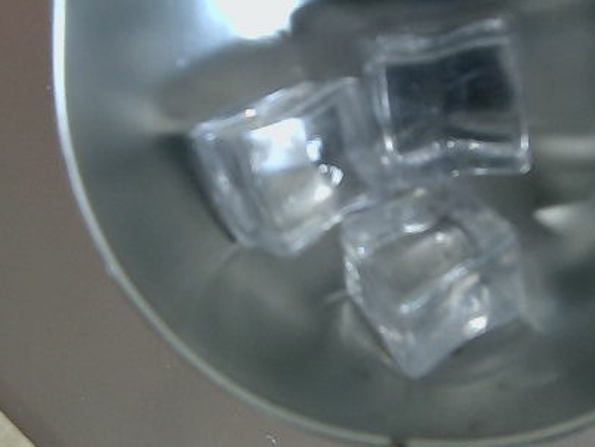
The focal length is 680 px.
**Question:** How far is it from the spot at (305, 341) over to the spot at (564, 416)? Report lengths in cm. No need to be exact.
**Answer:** about 5 cm

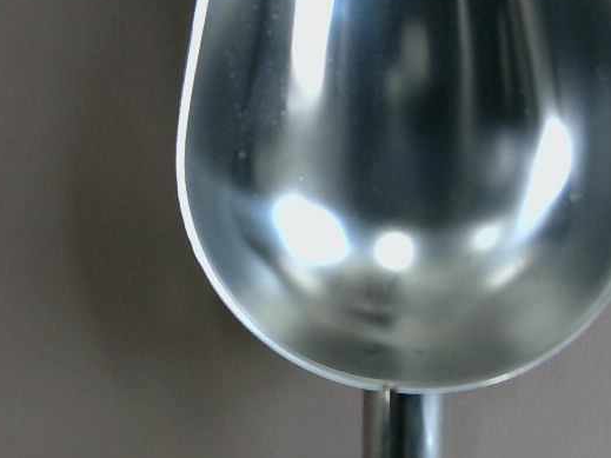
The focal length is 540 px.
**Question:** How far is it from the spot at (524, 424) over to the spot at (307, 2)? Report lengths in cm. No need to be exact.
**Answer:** about 13 cm

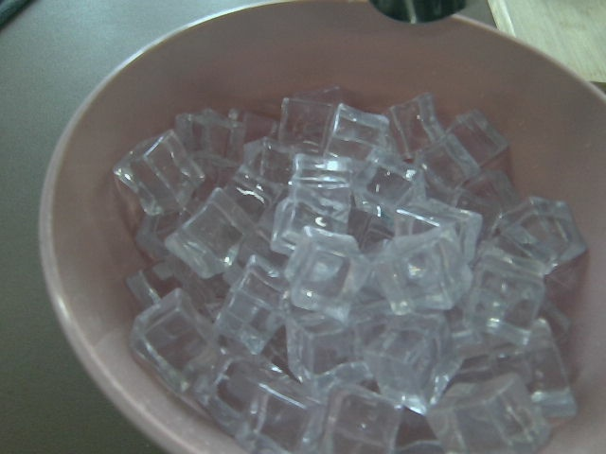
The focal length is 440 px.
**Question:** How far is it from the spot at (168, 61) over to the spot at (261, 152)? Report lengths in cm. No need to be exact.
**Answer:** about 5 cm

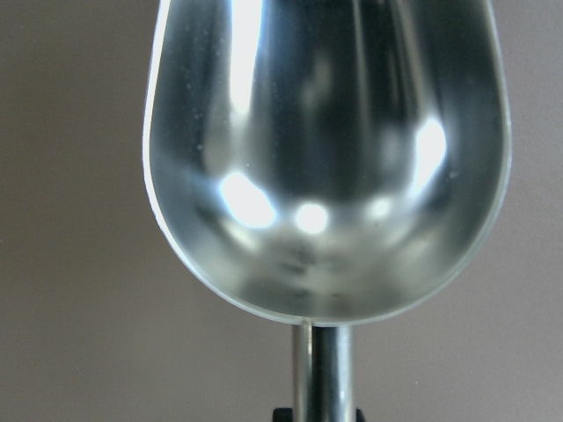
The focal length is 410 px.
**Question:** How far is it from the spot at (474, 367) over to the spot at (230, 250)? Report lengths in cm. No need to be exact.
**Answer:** about 21 cm

